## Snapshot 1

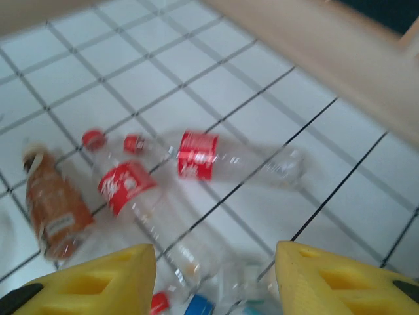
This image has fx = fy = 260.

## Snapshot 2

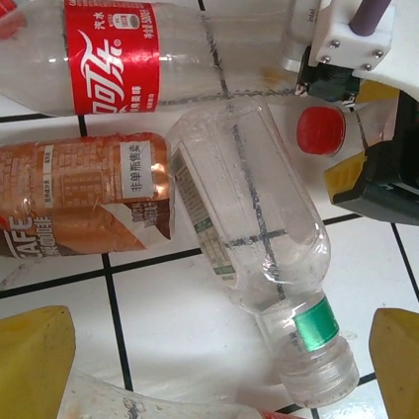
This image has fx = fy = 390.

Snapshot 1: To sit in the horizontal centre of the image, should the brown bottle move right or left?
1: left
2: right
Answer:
2
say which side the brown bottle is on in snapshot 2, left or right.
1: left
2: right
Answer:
1
